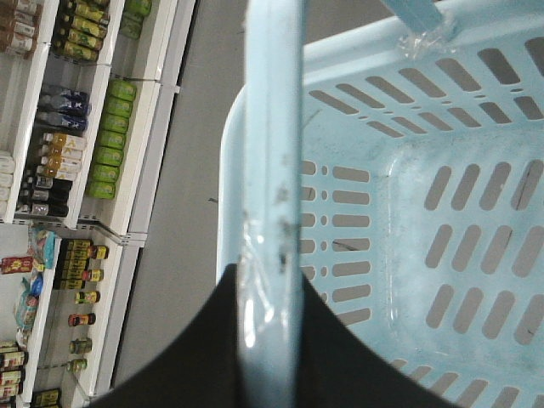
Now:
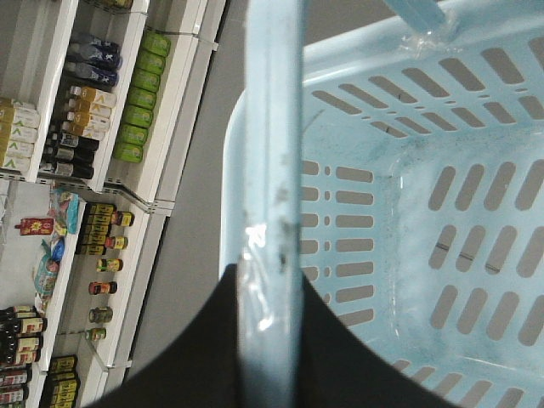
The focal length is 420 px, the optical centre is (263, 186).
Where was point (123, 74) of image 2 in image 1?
[92, 119]
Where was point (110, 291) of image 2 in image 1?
[89, 322]
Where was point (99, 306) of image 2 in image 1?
[78, 337]
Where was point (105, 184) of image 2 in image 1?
[80, 221]
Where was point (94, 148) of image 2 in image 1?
[68, 188]
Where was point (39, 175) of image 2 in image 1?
[16, 216]
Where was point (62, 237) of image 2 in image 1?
[40, 273]
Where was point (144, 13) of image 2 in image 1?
[109, 64]
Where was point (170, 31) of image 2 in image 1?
[136, 78]
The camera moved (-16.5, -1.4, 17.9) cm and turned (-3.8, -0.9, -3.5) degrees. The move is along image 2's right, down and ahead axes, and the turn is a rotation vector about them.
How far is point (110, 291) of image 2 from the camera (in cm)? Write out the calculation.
Match in image 1: (89, 322)
Lens distortion: small
Without the rotation = (89, 322) rotated by (3.8, 0.9, 3.5) degrees = (93, 281)
Disparity in x = 93 - 110 = -17 px
Pixels from centre = 93 - 263 = -170 px
Depth = (focal length * move right - pixels from centre * move ahead) / disparity = (420 * (-16.5) - (-170) * 17.9) / (-17) = (-6930 - (-3043)) / (-17) = -3887 / (-17) = 228.6 cm
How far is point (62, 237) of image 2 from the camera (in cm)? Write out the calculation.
Match in image 1: (40, 273)
Lens distortion: small
Without the rotation = (40, 273) rotated by (3.8, 0.9, 3.5) degrees = (47, 230)
Disparity in x = 47 - 62 = -15 px
Pixels from centre = 47 - 263 = -216 px
Depth = (focal length * move right - pixels from centre * move ahead) / disparity = (420 * (-16.5) - (-216) * 17.9) / (-15) = (-6930 - (-3866.4)) / (-15) = -3063.6 / (-15) = 204.2 cm
